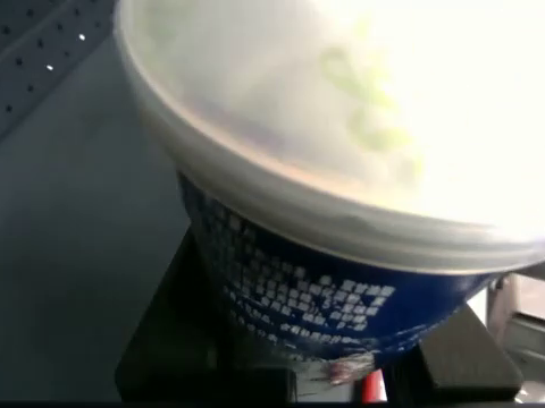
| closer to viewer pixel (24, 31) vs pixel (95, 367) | pixel (95, 367) |
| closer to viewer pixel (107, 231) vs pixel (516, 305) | pixel (107, 231) |
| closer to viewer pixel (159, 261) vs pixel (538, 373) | pixel (159, 261) |
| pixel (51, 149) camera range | 27.5 cm |
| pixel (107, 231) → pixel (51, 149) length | 8.8 cm |
